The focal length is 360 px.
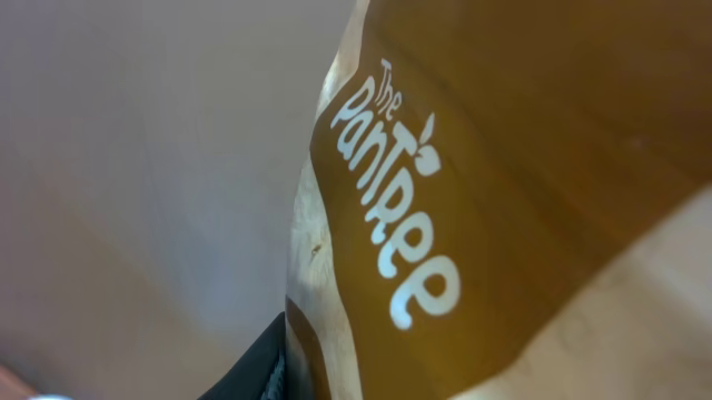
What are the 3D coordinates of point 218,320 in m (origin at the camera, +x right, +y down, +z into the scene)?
(-0.098, 0.089, 0.263)

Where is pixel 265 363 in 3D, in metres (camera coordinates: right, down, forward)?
(-0.016, 0.030, 0.066)

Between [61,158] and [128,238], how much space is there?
6.5cm

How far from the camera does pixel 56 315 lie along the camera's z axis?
0.849 ft

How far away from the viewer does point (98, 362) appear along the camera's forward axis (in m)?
0.27

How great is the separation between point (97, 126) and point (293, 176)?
0.413 feet

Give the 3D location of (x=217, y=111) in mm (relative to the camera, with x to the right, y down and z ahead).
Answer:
(-84, -55, 223)

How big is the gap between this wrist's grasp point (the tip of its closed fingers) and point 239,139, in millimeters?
168

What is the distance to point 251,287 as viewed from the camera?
256mm

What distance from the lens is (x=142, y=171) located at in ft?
0.76

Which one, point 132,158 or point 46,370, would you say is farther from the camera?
point 46,370

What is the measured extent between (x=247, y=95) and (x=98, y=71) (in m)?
0.09

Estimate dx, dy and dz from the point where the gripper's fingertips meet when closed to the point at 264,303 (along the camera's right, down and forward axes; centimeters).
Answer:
(-6.3, 4.1, 16.5)

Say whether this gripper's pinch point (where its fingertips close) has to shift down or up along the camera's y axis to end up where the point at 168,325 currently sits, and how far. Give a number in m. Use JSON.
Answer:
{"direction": "down", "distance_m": 0.057}

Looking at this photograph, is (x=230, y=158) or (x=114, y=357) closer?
(x=230, y=158)

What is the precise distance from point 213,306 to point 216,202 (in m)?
0.08

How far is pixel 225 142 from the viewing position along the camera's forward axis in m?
0.23

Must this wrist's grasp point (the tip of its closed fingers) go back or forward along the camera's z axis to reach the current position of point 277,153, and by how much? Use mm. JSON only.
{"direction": "forward", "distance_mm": 136}

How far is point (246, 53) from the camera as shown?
21.4 centimetres

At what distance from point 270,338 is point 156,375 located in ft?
0.85

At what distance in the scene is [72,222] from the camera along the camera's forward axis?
241 mm

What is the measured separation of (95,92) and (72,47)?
27 millimetres

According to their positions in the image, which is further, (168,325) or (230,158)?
(168,325)

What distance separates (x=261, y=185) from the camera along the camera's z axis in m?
0.24

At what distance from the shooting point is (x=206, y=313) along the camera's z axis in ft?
0.86
